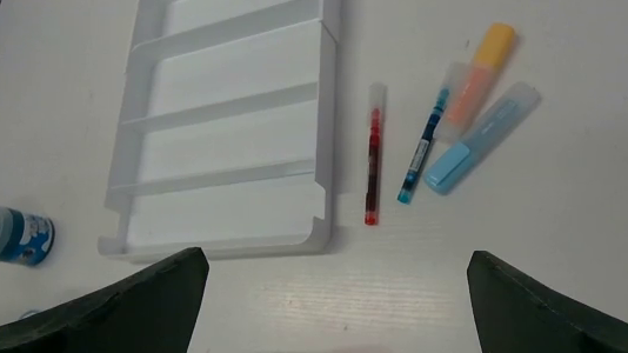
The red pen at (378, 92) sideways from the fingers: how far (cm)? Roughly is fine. Just about 3cm to the right.
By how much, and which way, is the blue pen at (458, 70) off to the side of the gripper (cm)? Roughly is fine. Probably 10cm to the right.
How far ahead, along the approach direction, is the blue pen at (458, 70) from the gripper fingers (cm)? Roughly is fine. 29cm ahead.
